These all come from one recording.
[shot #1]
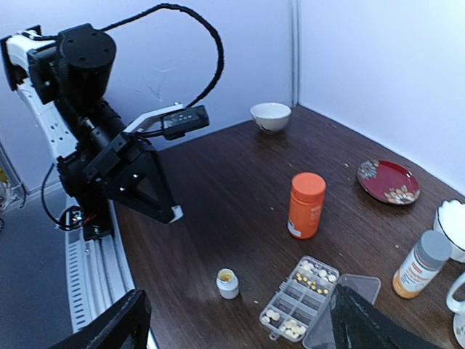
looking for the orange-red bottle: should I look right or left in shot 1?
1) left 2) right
2) right
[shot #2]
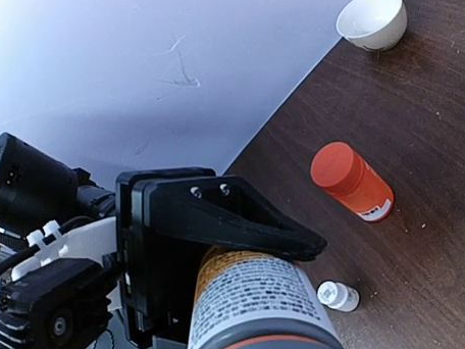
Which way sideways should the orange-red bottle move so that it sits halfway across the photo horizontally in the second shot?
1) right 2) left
2) left
